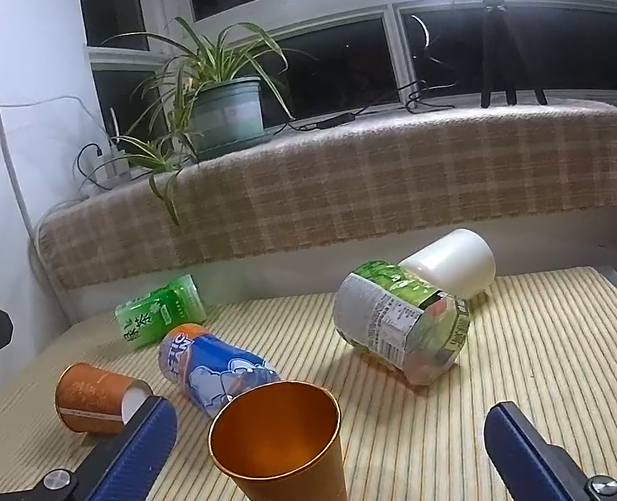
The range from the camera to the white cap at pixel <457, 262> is 36.7 centimetres.
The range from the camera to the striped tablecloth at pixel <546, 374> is 26.6 centimetres.
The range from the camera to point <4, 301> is 51.7 centimetres.
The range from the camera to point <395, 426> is 26.7 centimetres.
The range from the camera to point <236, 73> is 57.9 centimetres.
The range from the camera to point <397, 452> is 24.2 centimetres.
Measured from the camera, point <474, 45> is 101.4 centimetres away.
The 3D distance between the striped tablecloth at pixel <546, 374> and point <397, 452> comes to 14.2 centimetres.
